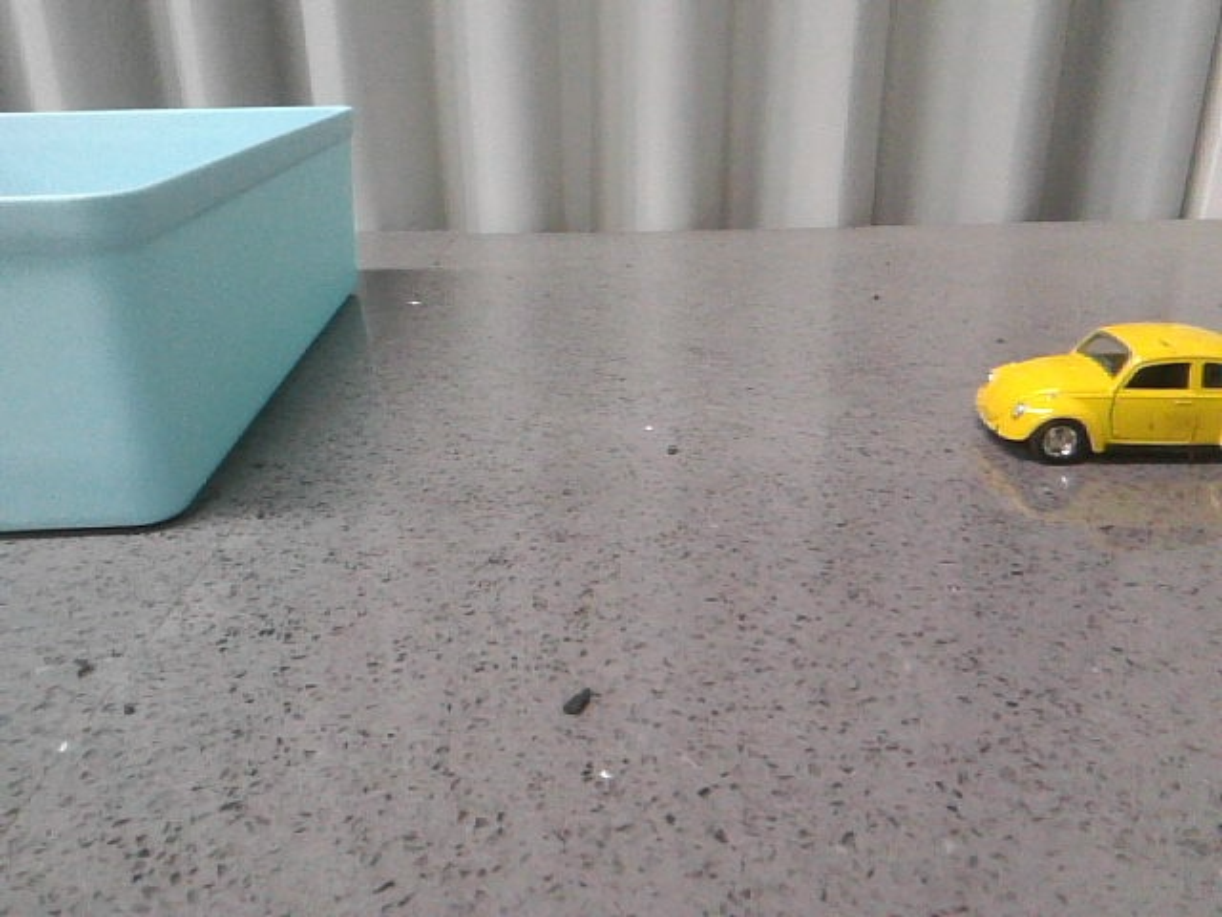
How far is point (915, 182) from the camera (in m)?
0.766
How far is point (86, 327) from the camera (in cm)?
25.7
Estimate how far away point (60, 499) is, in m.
0.278
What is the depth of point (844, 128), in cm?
69.8
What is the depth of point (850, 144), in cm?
70.7
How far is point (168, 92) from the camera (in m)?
0.783
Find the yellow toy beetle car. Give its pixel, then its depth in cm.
(1121, 383), 31.5 cm
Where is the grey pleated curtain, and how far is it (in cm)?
(470, 115), 71.0 cm
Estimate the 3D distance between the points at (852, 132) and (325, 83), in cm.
39.3
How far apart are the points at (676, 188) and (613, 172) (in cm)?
8.9
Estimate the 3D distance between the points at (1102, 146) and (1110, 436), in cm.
52.3
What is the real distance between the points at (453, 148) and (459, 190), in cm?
3.6
